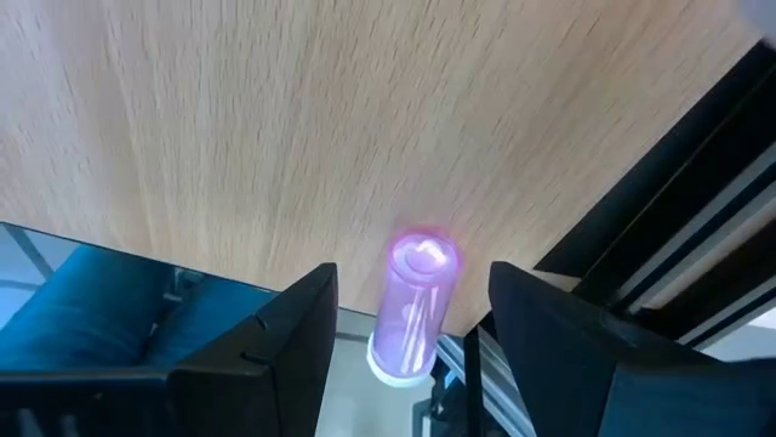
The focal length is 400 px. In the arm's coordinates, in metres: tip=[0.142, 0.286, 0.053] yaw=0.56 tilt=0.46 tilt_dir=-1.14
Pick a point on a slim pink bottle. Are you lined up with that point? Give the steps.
Slim pink bottle: pixel (424, 265)
Where the gripper would land: (424, 237)
Error right in the image ~ 0.001 m
Error up in the image ~ -0.011 m
Image right, in the arm's axes = (cos(yaw), sin(yaw)) = (cos(0.56), sin(0.56)) = (0.847, 0.531)
Image up, in the arm's axes = (-sin(yaw), cos(yaw)) = (-0.531, 0.847)
Move = error right * image right + error up * image up = 0.001 * (0.847, 0.531) + (-0.011) * (-0.531, 0.847) = (0.007, -0.009) m
Goal = tip + move = (0.142, 0.286) + (0.007, -0.009) = (0.149, 0.277) m
Distance to move = sqrt(0.007**2 + (-0.009)**2) = 0.011 m
Lined up (within 0.02 m)? 0.011 < 0.02, so yes
